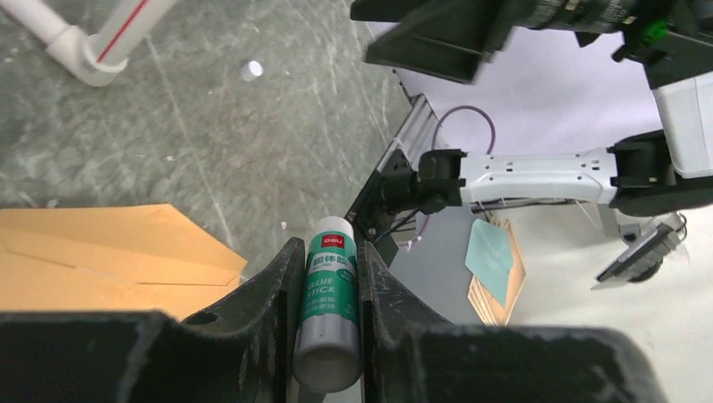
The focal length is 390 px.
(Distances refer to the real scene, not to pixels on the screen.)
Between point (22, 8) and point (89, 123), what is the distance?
9.7 centimetres

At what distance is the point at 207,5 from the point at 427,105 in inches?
20.12

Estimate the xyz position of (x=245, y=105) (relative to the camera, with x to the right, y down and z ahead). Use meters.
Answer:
(-0.139, -0.120, 0.483)

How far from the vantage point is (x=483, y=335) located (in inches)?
1.31

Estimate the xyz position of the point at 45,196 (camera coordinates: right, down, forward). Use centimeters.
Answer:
(-25.8, -0.4, 31.3)

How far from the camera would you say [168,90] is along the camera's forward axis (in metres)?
0.409

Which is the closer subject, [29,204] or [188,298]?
[29,204]

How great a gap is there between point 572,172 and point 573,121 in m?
0.299

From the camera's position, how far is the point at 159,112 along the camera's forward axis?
39.8 cm

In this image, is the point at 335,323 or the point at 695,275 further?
the point at 695,275

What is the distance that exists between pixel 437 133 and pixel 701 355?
1302 millimetres

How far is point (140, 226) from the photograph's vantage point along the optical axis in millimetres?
345

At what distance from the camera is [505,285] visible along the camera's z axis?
99.6 cm

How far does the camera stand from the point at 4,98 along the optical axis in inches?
11.92

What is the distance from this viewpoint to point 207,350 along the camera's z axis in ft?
0.105

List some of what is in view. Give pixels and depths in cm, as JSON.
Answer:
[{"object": "glue stick", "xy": [328, 317], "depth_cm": 7.8}, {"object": "envelope", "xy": [89, 255], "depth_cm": 32.9}]

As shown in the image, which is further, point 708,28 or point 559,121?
point 559,121

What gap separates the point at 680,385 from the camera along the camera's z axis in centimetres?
147.1
